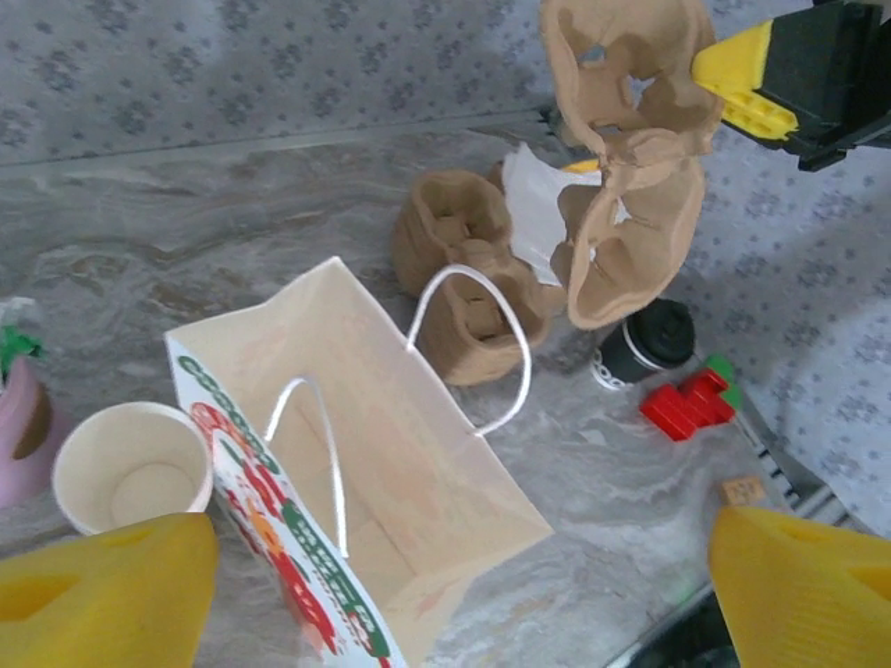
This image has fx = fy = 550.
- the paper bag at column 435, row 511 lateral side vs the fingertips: Left
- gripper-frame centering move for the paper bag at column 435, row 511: Left by 0.7 inches, then down by 9.1 inches
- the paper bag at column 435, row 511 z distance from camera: 16.5 inches
